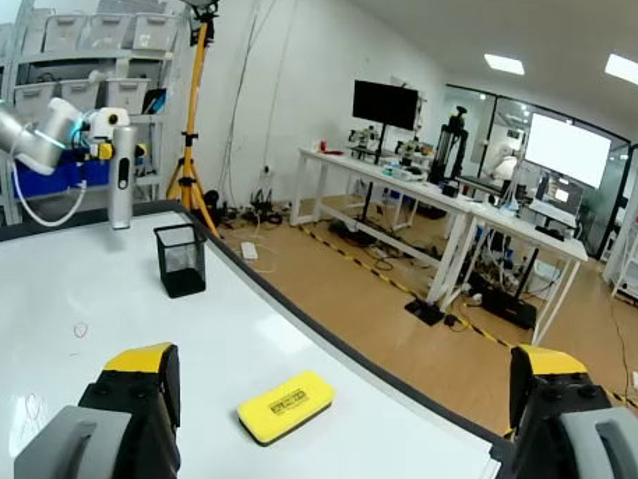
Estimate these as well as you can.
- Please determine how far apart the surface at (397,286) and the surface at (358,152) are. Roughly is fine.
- They're about 144 centimetres apart.
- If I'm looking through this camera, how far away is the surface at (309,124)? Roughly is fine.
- Somewhere near 319 centimetres.
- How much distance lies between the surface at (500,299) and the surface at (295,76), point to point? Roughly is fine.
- About 292 centimetres apart.
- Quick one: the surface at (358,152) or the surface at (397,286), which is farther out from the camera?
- The surface at (358,152) sits farther back.
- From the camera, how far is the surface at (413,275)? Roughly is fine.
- About 229 centimetres from the camera.
